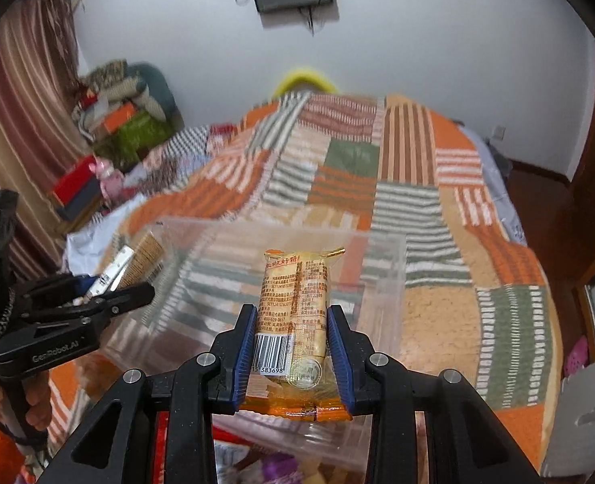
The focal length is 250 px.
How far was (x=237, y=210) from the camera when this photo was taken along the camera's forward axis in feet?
1.363

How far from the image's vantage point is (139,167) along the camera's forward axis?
99.7 cm

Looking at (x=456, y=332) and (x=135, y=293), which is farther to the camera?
(x=456, y=332)

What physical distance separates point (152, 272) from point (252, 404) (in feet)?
0.435

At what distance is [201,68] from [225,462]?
175.2cm

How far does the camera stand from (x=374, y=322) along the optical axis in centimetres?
21.1

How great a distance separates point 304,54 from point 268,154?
3.562ft

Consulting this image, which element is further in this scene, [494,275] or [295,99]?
[295,99]

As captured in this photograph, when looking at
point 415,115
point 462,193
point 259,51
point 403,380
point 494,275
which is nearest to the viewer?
point 403,380

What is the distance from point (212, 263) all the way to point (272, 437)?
210 mm

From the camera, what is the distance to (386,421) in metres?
0.049

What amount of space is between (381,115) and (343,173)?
0.236 metres

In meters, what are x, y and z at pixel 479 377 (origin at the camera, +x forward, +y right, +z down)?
(0.145, 0.156, 0.112)

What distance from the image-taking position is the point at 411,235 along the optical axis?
34.6 cm

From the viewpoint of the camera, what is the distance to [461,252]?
0.252m

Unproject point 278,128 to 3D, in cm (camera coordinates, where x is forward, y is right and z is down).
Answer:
(51.0, -4.0, -25.1)

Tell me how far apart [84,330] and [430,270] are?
0.293 metres

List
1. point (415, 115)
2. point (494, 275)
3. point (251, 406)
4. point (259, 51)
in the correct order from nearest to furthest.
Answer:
point (251, 406) → point (494, 275) → point (415, 115) → point (259, 51)

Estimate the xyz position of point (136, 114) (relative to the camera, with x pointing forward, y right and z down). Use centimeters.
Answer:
(119.3, -101.5, -83.6)

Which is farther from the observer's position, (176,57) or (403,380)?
(176,57)

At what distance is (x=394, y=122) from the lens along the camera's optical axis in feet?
1.697

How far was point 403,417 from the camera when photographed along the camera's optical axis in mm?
50

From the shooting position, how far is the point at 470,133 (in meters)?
0.481
